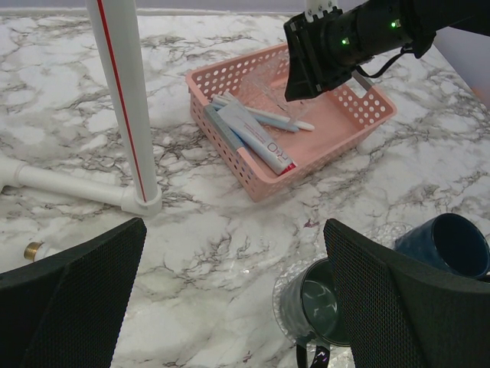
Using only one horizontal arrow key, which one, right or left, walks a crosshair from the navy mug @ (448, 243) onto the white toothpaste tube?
left
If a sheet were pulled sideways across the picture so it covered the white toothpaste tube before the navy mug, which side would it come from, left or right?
left
